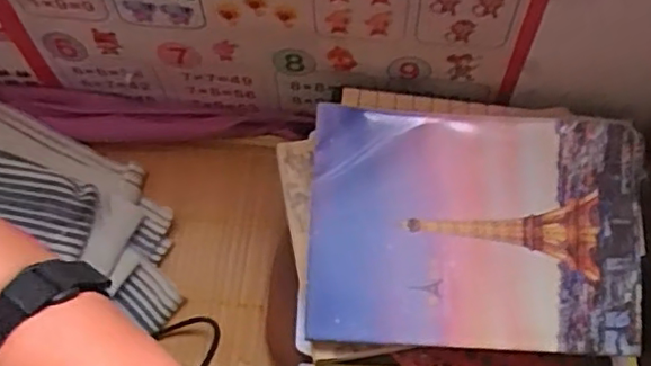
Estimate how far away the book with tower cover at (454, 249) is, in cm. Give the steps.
Opposite edges: (308, 233), (644, 233)
True size ≈ 26.0 cm
Apparent size = 644 - 308 = 336 px
Focal length ≈ 690 px
Distance from the camera = focal length * true size / apparent size = 690 * 26.0 / 336 = 53.4 cm
